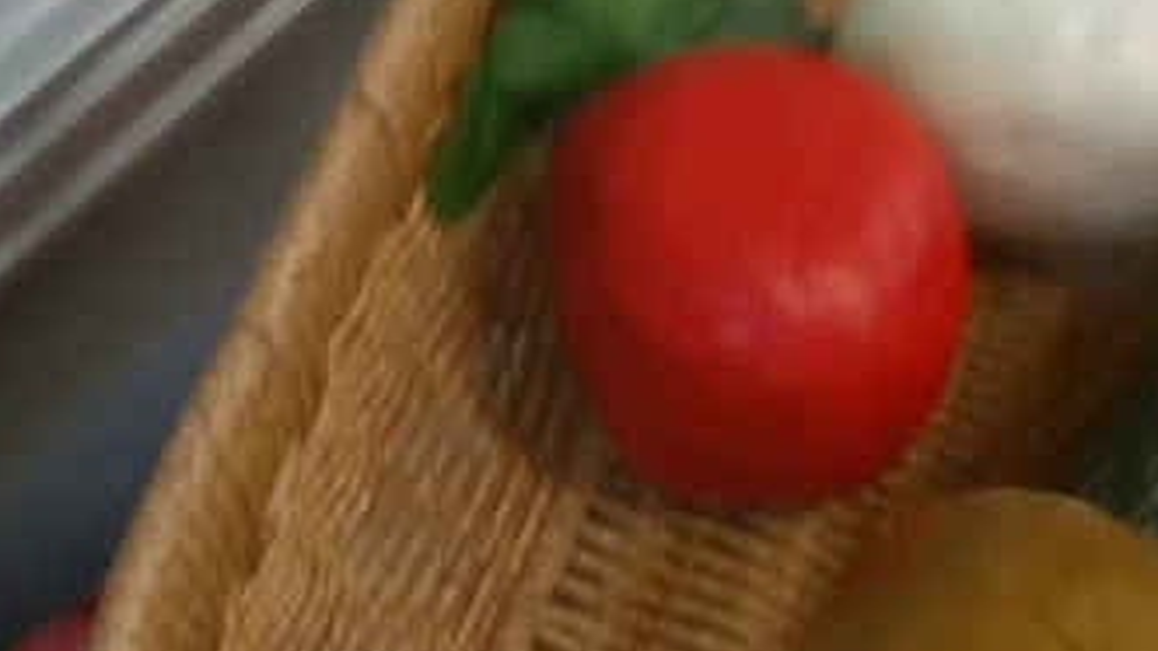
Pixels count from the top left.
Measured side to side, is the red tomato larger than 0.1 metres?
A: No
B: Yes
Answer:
A
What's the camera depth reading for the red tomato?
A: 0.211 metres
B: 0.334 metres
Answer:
B
